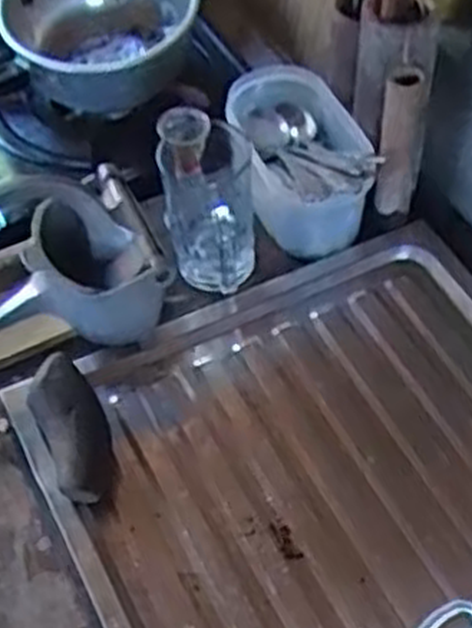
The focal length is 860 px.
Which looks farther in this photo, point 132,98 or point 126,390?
point 132,98

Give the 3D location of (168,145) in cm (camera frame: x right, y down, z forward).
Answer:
(-5.5, -13.3, 72.6)

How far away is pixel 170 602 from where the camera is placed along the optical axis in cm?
58.7

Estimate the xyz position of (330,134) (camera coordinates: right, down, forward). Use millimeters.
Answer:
(85, -159, 815)

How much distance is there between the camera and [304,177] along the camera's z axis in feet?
2.491

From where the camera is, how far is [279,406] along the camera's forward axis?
27.35 inches

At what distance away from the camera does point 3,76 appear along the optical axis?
0.852 m

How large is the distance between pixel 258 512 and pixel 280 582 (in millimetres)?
56

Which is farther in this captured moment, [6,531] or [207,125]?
[207,125]

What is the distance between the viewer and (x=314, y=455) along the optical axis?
0.665 metres

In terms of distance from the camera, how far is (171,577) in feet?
1.963

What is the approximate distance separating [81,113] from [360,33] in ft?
1.137

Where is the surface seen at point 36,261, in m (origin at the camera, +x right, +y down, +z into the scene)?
(-0.149, -0.037, 0.655)

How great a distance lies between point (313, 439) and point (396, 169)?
241mm

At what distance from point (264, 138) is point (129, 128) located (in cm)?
17.6

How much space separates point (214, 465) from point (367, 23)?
0.358m

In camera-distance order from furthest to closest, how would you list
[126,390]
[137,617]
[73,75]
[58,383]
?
[73,75]
[126,390]
[58,383]
[137,617]

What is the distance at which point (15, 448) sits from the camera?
669 millimetres

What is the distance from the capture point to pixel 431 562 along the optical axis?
0.597 m

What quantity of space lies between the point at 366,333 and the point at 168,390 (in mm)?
177

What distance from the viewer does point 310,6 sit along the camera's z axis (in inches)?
42.24

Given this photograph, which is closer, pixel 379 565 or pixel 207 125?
pixel 379 565

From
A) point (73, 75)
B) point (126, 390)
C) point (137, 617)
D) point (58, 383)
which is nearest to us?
point (137, 617)
